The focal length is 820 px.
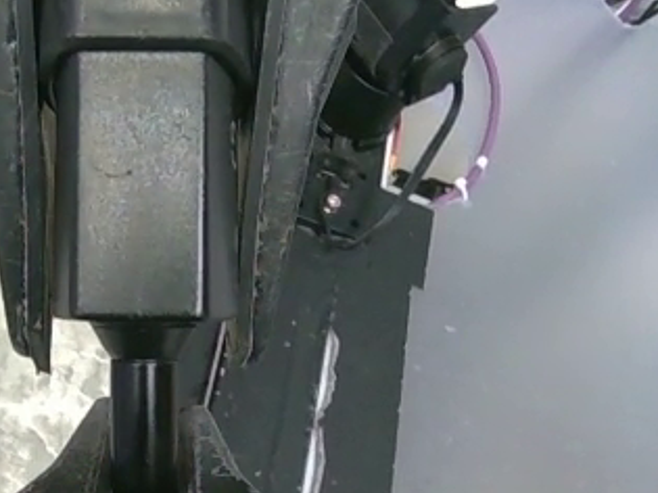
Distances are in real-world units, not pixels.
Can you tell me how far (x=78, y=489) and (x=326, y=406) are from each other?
0.400 m

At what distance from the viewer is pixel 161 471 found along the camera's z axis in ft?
0.331

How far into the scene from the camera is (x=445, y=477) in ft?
1.637

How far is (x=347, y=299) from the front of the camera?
52.9 centimetres

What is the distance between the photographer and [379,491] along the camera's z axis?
0.475 meters

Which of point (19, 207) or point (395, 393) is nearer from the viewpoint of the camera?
point (19, 207)

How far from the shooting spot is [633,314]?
0.633 m

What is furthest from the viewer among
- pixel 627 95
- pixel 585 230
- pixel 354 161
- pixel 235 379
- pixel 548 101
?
pixel 627 95

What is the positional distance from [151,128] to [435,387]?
453 mm

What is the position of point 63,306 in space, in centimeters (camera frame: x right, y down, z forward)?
(-3.1, 0.7, 9.2)

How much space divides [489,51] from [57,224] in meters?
0.639

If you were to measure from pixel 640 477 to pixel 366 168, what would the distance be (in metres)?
0.273

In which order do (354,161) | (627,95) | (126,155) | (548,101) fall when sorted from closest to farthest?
(126,155)
(354,161)
(548,101)
(627,95)

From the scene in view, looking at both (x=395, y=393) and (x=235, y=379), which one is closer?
(x=235, y=379)

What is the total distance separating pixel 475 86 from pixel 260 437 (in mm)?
351

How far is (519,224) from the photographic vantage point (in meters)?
0.625

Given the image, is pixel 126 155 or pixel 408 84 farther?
pixel 408 84

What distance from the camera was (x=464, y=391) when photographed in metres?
0.534

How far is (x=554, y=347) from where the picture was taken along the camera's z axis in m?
0.584

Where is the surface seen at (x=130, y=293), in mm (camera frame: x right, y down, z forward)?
(-23, 5, 91)

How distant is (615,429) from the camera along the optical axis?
1.883ft

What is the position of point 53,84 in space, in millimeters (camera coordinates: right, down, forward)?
(-35, -21, 101)

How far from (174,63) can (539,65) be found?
2.192 feet
